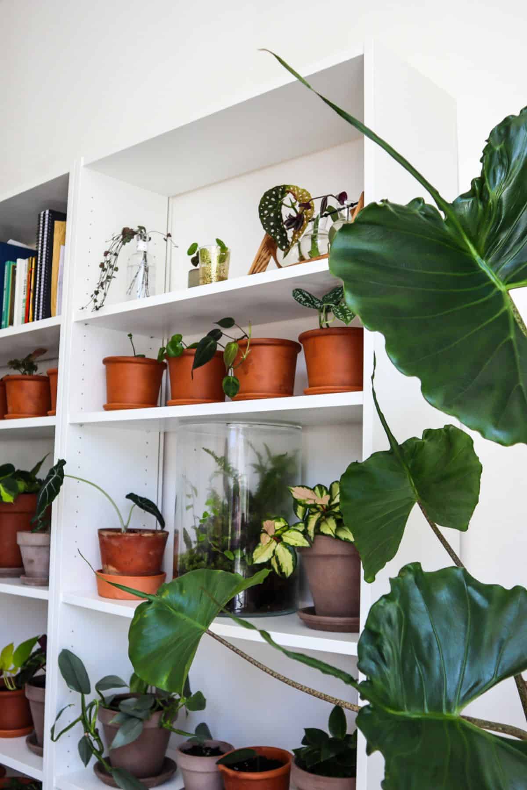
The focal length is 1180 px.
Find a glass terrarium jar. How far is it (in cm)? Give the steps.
Position in the image: (236, 503)
Opposite edges: (232, 422), (241, 614)
Size in the image = sqrt((241 - 232)^2 + (614 - 422)^2) = 192 px
True size: about 48.9 cm
Depth = focal length * true size / size in the image = 1180 * 48.9 / 192 = 300.5 cm
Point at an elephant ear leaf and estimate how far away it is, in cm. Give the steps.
Position in the image: (407, 486)
Opposite edges: (353, 531), (471, 442)
Size in the image = sqrt((471 - 353)^2 + (531 - 442)^2) = 148 px
True size: about 27.8 cm
Depth = focal length * true size / size in the image = 1180 * 27.8 / 148 = 221.6 cm
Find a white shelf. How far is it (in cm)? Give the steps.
Position in the image: (232, 630)
Opposite edges: (62, 597), (355, 644)
Size in the image = sqrt((355 - 62)^2 + (644 - 597)^2) = 297 px
True size: about 68.0 cm
Depth = focal length * true size / size in the image = 1180 * 68.0 / 297 = 270.2 cm
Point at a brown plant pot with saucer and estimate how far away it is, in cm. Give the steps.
Position in the image: (332, 584)
Opposite edges: (328, 536), (335, 630)
Size in the image = sqrt((335 - 328)^2 + (630 - 536)^2) = 94 px
True size: about 21.5 cm
Depth = focal length * true size / size in the image = 1180 * 21.5 / 94 = 269.9 cm
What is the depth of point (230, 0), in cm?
354.3
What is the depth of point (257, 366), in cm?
288.3
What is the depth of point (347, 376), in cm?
270.9
